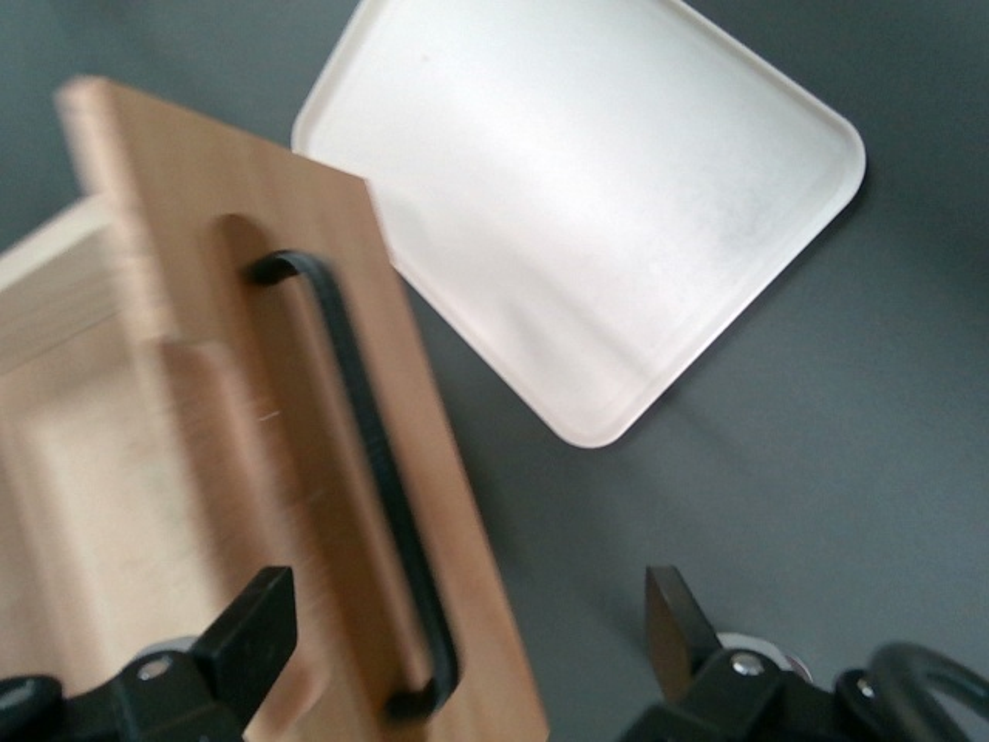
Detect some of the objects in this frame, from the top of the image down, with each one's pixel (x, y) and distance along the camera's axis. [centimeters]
- white plastic tray: [589, 192], 43.2 cm
- wooden drawer: [175, 427], 16.6 cm

